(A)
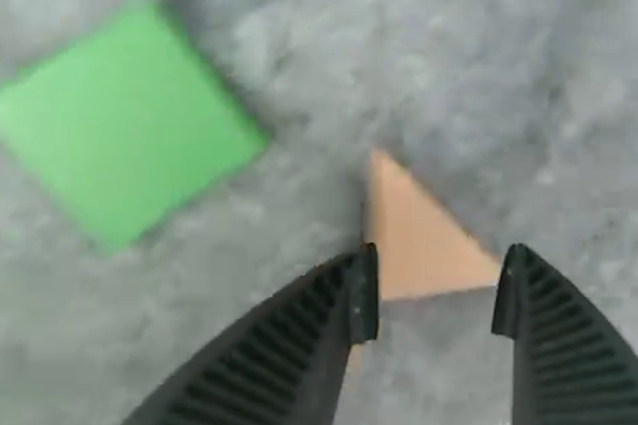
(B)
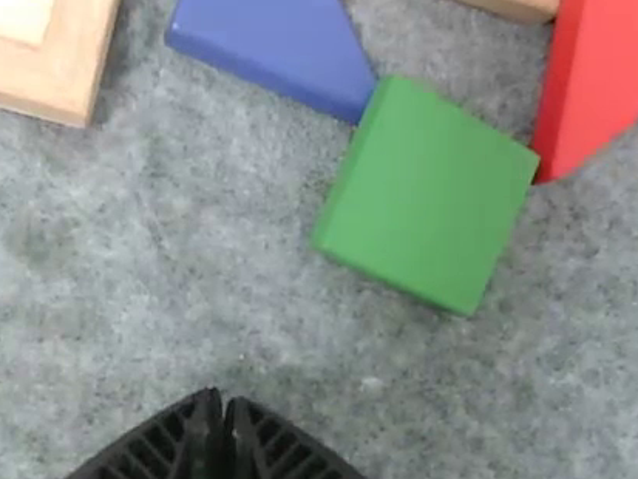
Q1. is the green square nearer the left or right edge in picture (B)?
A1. right

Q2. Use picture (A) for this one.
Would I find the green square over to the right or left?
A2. left

